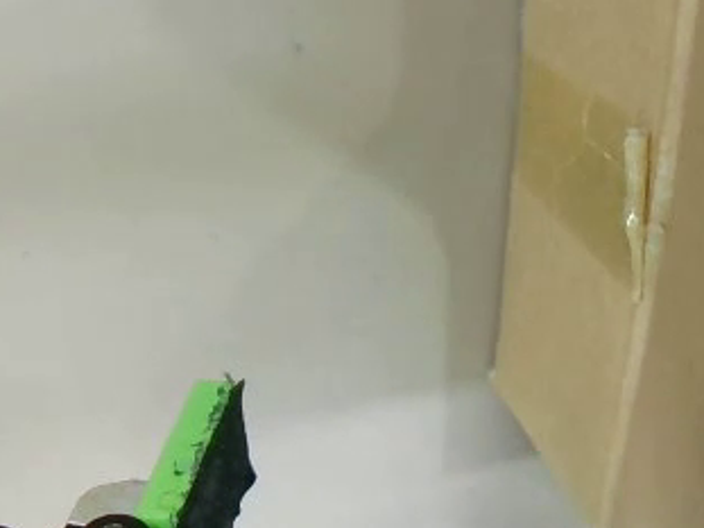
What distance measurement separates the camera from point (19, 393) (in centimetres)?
25.2

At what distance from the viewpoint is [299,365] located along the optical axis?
28.0 cm

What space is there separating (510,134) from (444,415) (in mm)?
111

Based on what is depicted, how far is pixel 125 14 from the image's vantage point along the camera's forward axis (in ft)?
0.718

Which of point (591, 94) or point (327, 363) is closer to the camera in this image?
point (591, 94)

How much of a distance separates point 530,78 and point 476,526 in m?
0.194

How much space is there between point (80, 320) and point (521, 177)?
0.151 meters

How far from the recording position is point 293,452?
0.963 ft

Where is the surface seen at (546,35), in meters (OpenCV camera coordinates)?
(0.057, -0.069, 0.233)

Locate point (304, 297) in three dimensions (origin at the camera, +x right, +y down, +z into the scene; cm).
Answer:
(-1.6, 1.1, 27.1)

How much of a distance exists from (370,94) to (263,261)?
0.207 ft

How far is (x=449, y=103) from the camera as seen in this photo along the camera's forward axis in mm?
259

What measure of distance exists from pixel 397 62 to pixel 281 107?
0.039 metres

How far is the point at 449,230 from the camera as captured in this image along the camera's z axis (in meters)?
0.277

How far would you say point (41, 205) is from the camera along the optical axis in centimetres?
23.3

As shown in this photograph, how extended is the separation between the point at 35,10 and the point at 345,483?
0.659ft

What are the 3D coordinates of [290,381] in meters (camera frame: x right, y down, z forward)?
(-0.022, 0.041, 0.282)

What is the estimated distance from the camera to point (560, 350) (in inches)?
9.45

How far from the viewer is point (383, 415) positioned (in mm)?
300
